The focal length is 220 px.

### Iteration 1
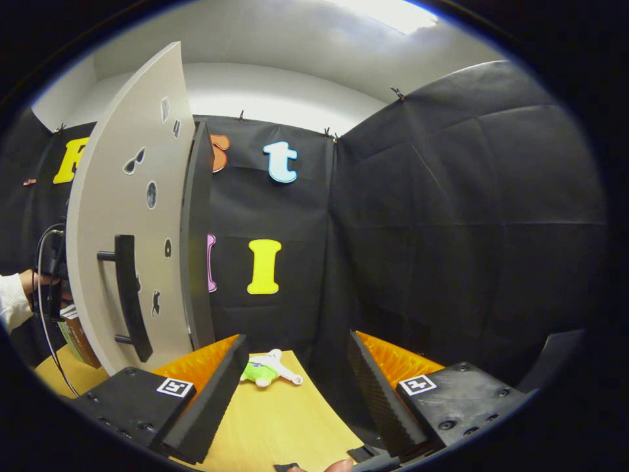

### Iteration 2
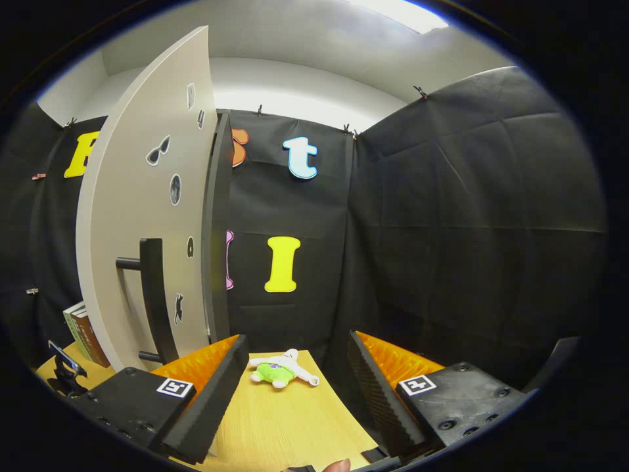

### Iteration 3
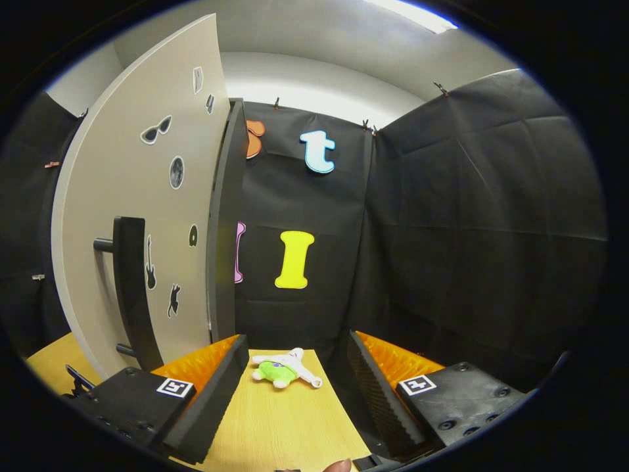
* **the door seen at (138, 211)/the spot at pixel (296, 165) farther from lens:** The spot at pixel (296, 165)
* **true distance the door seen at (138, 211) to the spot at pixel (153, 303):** 11.4 cm
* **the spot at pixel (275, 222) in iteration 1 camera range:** 110.7 cm
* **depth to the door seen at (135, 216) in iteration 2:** 13.5 cm
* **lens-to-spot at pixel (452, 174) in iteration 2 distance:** 58.8 cm
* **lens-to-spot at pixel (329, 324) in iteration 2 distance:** 121.7 cm
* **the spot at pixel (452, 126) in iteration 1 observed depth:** 51.0 cm
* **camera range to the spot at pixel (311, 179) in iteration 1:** 121.1 cm
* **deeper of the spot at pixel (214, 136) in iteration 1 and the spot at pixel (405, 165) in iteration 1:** The spot at pixel (214, 136) in iteration 1
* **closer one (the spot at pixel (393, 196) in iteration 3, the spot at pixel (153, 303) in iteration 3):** The spot at pixel (153, 303) in iteration 3
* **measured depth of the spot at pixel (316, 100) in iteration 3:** 108.1 cm
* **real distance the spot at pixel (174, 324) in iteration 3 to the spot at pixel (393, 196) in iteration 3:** 99.0 cm
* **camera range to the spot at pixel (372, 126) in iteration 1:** 90.5 cm
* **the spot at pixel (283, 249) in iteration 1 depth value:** 113.2 cm
